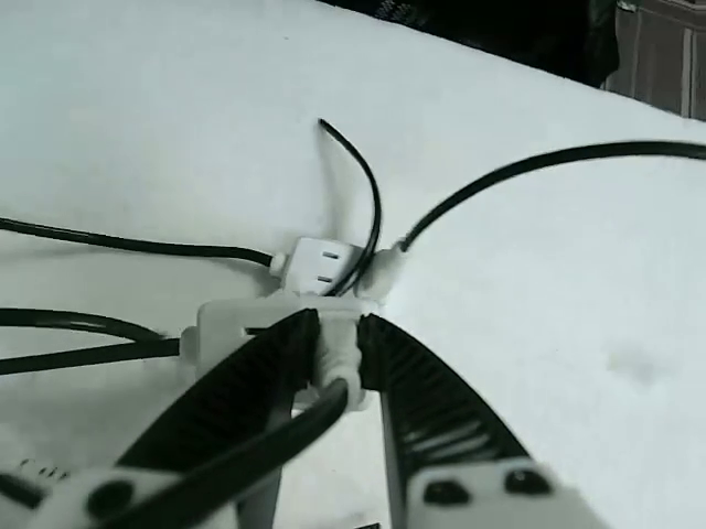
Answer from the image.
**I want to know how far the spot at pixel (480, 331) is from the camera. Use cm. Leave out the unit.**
24.0

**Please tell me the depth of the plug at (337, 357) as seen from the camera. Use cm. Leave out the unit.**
12.5

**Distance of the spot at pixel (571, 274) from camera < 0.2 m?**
no

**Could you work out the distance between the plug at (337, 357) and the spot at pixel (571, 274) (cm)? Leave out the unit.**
17.7

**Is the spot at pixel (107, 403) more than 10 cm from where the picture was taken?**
yes

